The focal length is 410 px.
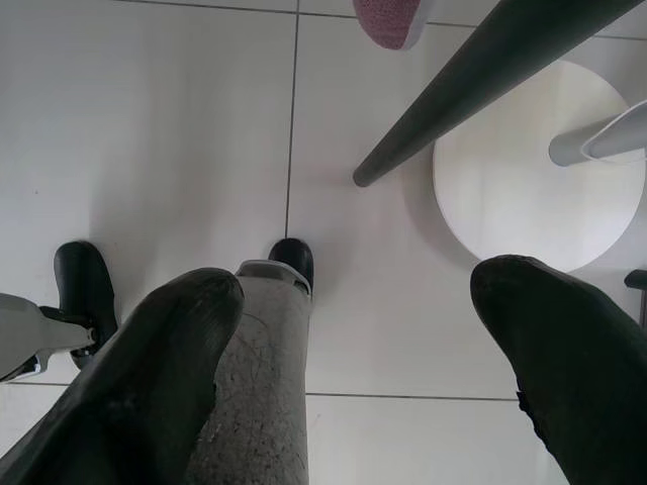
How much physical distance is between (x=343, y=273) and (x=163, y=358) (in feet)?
1.83

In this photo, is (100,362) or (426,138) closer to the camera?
(100,362)

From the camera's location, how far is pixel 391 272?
0.62 metres

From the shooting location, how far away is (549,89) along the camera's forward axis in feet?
1.79

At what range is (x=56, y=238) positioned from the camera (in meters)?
0.58

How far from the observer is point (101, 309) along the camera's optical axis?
573 mm

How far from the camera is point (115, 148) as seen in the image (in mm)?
580

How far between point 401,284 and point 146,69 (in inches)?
19.07

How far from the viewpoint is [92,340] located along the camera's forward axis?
0.55 metres

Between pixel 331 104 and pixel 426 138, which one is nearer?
pixel 426 138

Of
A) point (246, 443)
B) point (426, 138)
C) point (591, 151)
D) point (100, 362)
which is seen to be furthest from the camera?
point (591, 151)

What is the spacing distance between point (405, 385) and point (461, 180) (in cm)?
31.3

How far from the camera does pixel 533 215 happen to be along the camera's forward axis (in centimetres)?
53.7

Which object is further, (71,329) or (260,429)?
(71,329)

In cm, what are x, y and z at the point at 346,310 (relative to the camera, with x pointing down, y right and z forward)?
(11.2, 3.4, 61.6)

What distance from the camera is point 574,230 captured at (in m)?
0.54

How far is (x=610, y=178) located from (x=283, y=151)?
0.44 m

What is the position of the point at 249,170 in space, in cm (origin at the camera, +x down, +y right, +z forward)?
(-9.4, -10.6, 58.5)

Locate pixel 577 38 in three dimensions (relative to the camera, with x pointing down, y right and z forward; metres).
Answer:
(-0.052, 0.067, 0.107)

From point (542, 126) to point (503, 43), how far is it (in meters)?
0.50

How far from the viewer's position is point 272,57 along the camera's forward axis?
0.59 m

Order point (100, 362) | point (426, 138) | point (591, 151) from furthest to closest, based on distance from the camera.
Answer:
point (591, 151)
point (426, 138)
point (100, 362)

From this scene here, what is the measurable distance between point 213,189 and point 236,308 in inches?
20.21
